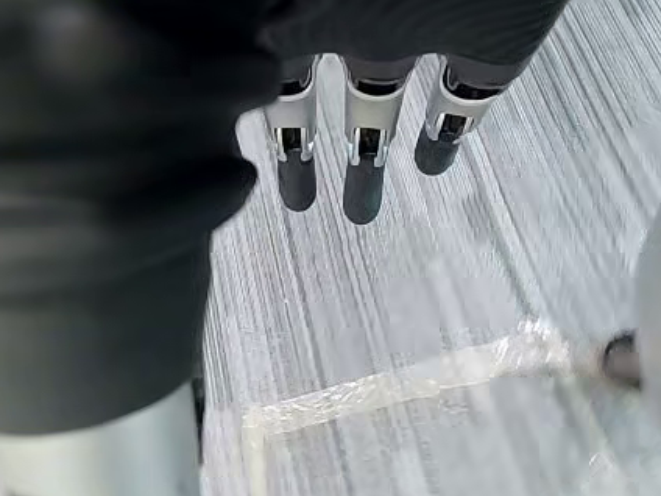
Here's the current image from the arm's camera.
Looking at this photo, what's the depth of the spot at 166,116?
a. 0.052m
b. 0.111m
a. 0.052m
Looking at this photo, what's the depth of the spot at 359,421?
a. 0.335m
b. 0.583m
b. 0.583m
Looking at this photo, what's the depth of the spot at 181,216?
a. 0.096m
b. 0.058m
b. 0.058m
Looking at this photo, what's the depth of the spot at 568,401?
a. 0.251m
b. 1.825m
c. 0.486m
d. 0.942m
c. 0.486m
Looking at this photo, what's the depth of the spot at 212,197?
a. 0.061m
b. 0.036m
a. 0.061m
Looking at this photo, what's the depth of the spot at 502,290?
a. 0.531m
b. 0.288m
a. 0.531m
